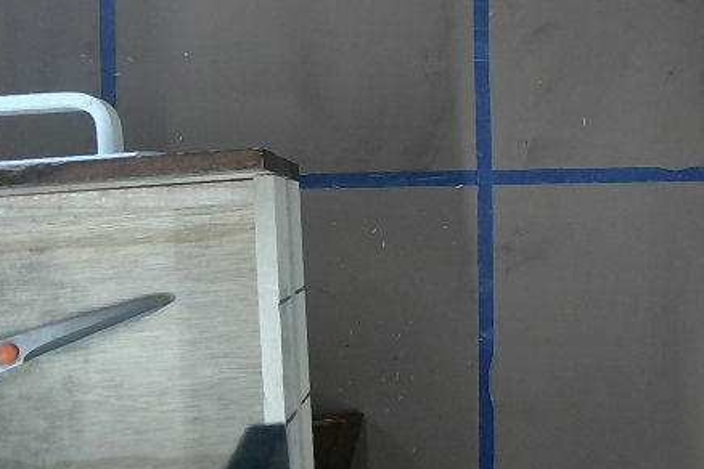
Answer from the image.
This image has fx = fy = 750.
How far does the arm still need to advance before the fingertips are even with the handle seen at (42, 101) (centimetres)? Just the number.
28.1

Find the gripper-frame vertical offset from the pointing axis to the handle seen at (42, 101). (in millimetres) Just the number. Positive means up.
68

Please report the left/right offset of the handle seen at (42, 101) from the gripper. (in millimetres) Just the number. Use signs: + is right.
-255

